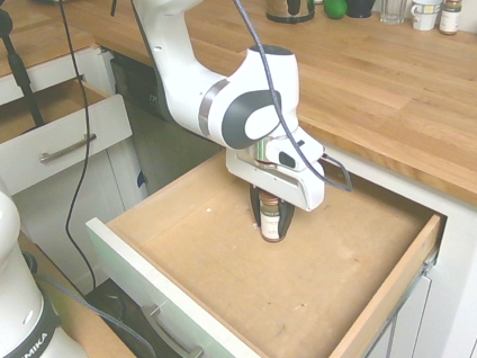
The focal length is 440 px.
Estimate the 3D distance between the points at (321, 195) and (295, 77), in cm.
19.6
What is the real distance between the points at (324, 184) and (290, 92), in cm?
16.2
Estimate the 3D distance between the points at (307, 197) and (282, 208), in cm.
8.3
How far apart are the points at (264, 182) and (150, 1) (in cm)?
37.6
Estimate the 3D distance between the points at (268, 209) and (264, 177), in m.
0.096
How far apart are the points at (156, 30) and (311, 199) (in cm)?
34.1
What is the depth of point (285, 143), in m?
0.686
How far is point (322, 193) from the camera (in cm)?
70.8
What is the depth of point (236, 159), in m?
0.783
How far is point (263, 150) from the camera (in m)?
0.690
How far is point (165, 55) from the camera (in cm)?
60.0
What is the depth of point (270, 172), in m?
0.736
